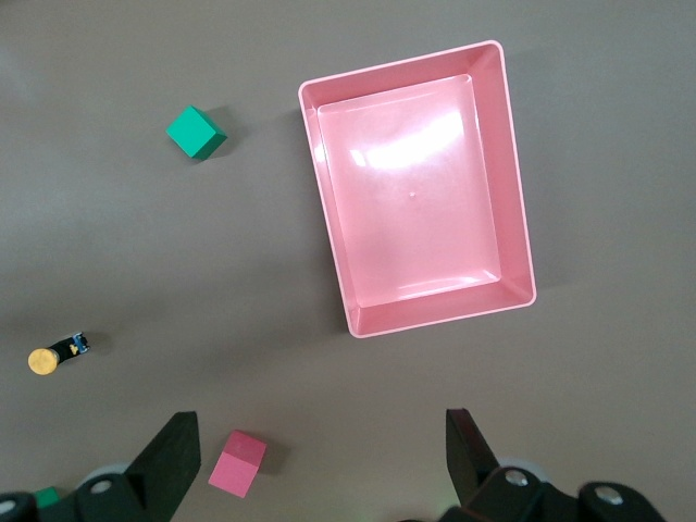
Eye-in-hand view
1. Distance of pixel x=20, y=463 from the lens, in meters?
roughly 0.710 m
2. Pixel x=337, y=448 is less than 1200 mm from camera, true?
yep
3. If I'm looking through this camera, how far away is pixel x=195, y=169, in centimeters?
roughly 61.3 cm
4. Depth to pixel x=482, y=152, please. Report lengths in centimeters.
roughly 59.4 cm
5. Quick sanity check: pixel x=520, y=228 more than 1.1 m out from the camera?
nope
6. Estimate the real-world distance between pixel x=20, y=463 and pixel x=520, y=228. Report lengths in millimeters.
roughly 885 mm
